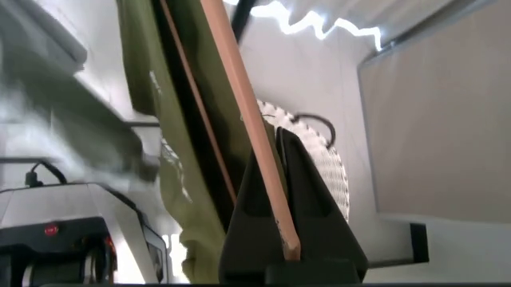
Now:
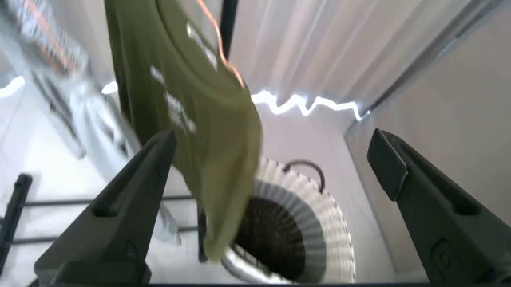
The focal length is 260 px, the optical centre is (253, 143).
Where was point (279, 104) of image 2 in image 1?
[291, 23]
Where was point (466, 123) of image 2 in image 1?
[506, 85]
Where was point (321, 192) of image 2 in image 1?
[328, 148]
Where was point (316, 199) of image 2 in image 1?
[320, 152]
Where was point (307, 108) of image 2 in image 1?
[324, 31]
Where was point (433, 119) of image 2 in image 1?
[467, 72]
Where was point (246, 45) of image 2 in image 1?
out of view
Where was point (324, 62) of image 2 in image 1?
out of view
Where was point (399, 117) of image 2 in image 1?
[428, 60]
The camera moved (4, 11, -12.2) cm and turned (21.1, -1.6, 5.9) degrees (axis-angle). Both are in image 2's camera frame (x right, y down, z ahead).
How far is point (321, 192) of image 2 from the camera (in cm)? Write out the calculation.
Match in image 1: (328, 148)
Lens distortion: small
Without the rotation = (328, 148) rotated by (-21.1, 1.6, -5.9) degrees = (347, 240)
Disparity in y = 240 - 192 = 48 px
Pixels from centre = 240 - 143 = 97 px
Depth = (focal length * move down - pixels from centre * move ahead) / disparity = (260 * 11 - 97 * (-12.2)) / 48 = (2860 - (-1183.4)) / 48 = 4043.4 / 48 = 84.2 cm
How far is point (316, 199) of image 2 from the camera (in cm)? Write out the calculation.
Match in image 1: (320, 152)
Lens distortion: small
Without the rotation = (320, 152) rotated by (-21.1, 1.6, -5.9) degrees = (340, 246)
Disparity in y = 246 - 199 = 47 px
Pixels from centre = 246 - 143 = 103 px
Depth = (focal length * move down - pixels from centre * move ahead) / disparity = (260 * 11 - 103 * (-12.2)) / 47 = (2860 - (-1256.6)) / 47 = 4116.6 / 47 = 87.6 cm
